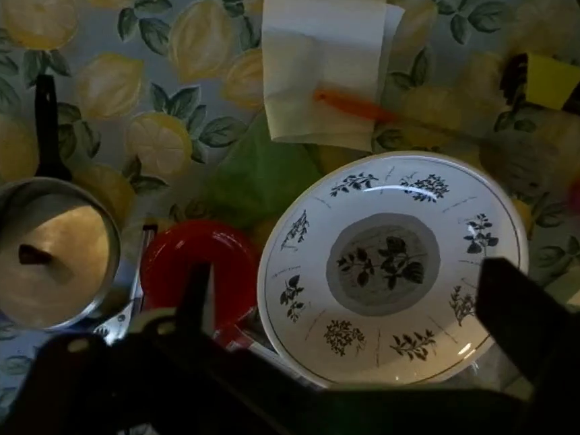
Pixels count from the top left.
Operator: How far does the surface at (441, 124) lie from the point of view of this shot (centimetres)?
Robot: around 60.7 centimetres
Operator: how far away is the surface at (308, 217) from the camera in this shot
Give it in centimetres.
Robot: around 60.2 centimetres
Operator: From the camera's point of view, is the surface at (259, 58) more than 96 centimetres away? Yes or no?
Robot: no
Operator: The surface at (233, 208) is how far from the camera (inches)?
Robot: around 23.6 inches
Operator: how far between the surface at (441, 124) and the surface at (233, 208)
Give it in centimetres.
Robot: around 26.9 centimetres
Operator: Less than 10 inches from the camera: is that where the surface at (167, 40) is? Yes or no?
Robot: no
